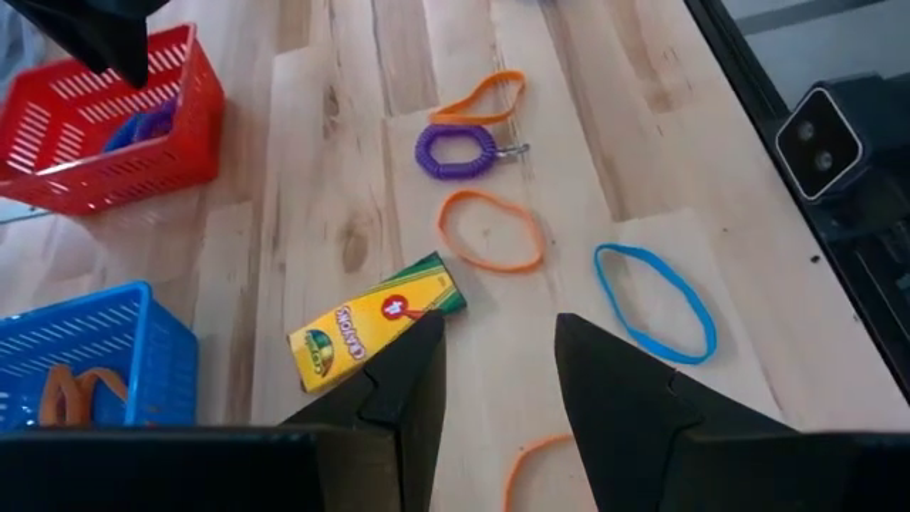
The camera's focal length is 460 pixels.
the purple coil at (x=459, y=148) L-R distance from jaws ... left: 1.0 centimetres
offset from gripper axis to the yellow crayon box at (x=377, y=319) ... left: 5.5 centimetres, down: 6.1 centimetres
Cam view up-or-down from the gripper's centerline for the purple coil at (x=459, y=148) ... up
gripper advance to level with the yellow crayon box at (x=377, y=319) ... 12.9 centimetres
